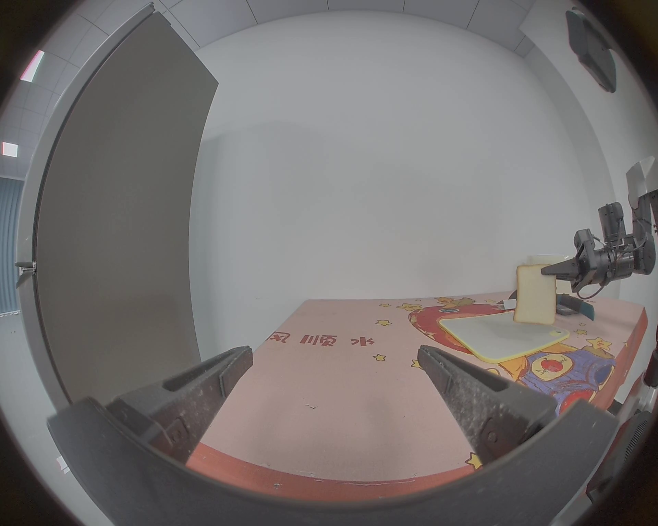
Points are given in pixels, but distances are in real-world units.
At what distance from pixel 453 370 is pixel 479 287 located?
2.449 feet

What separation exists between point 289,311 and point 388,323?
370mm

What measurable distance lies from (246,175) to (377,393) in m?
0.767

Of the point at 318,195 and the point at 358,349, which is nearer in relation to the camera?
the point at 358,349

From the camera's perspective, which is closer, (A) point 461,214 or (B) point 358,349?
(B) point 358,349

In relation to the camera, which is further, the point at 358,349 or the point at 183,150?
the point at 183,150

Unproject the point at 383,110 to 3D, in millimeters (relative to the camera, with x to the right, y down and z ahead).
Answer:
(205, -631, 577)

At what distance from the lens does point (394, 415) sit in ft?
0.439

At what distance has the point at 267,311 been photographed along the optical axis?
626 mm

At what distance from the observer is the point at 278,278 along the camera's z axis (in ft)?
2.044

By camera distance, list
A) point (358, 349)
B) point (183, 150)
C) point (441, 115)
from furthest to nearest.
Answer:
1. point (441, 115)
2. point (183, 150)
3. point (358, 349)

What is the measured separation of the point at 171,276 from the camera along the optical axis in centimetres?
38.5

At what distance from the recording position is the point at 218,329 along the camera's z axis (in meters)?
0.638

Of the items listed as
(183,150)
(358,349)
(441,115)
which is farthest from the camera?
(441,115)

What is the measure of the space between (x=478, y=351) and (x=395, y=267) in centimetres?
40.4

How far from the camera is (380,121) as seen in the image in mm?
581

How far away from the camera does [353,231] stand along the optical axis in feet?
2.001

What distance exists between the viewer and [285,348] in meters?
0.274

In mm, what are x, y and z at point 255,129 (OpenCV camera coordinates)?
(-325, -560, 601)

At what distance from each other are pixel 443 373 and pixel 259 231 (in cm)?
66.3

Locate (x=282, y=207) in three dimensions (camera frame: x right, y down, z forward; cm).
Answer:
(-18.5, -20.2, 61.4)

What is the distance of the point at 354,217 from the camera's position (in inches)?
23.97

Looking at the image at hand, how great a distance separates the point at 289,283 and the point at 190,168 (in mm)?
516
